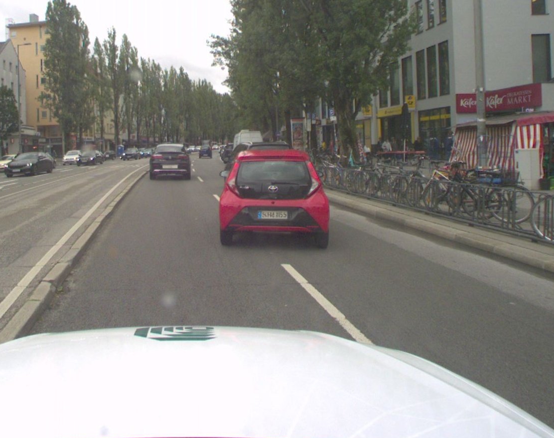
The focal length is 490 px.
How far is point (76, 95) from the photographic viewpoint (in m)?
66.8

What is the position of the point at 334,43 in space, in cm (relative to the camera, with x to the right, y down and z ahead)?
(293, -921, 2617)

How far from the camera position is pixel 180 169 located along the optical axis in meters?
20.6

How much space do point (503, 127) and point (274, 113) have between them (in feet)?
119

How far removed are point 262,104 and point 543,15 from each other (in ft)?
83.2

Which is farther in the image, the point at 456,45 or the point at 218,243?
the point at 456,45

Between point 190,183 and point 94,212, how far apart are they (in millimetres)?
9522

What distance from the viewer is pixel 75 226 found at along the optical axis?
8.17m

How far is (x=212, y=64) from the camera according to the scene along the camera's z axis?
2945cm

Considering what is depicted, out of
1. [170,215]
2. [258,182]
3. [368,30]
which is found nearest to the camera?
[258,182]

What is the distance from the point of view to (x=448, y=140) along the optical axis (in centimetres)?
2022

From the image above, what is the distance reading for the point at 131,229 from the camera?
8629 millimetres

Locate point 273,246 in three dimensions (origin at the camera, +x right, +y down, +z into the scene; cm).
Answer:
(-12, 37, 736)

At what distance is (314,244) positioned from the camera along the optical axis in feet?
25.4

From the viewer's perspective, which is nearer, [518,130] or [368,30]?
[518,130]

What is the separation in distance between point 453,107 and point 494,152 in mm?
17107

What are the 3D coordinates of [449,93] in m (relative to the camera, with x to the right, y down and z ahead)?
(10.87, -8.32, 34.48)

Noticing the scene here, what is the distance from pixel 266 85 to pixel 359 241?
36.7m

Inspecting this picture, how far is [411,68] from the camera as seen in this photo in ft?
131

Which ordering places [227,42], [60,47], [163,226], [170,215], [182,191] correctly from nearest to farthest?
1. [163,226]
2. [170,215]
3. [182,191]
4. [227,42]
5. [60,47]

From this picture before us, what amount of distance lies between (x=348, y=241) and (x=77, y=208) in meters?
6.10

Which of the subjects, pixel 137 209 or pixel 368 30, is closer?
pixel 137 209

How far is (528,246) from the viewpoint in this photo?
7.48m
